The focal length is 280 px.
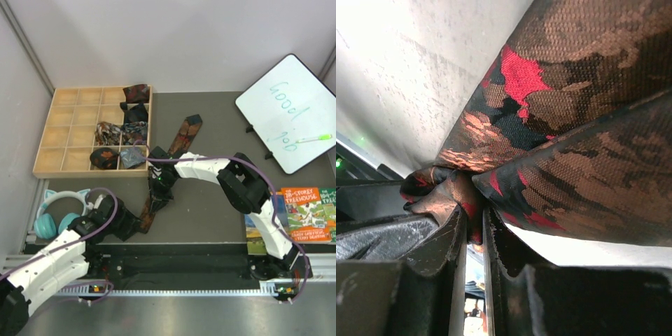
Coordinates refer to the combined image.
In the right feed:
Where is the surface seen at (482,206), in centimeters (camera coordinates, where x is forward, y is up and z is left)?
(13.0, -1.8, 1.1)

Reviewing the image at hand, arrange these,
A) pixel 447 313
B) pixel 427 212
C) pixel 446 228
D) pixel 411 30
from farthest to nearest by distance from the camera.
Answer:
pixel 427 212
pixel 446 228
pixel 411 30
pixel 447 313

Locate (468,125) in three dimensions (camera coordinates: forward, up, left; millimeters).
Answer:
(95, 15, 12)

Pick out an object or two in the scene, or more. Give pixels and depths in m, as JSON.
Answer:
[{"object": "fabric", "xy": [596, 175], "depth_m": 0.077}]

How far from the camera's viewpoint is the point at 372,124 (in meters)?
0.173

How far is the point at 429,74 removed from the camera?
90 millimetres

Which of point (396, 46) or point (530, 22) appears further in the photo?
point (396, 46)

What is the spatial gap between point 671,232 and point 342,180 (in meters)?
0.205

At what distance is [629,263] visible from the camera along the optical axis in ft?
0.395

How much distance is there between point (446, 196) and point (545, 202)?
2.45 inches

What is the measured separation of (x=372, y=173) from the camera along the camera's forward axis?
0.303 metres

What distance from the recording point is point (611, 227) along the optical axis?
0.090m

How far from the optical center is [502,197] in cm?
11.5

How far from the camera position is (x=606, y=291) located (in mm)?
33

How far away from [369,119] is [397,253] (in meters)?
0.090

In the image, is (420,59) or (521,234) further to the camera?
(521,234)

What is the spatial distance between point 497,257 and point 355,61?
102 millimetres

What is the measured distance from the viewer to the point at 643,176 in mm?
69
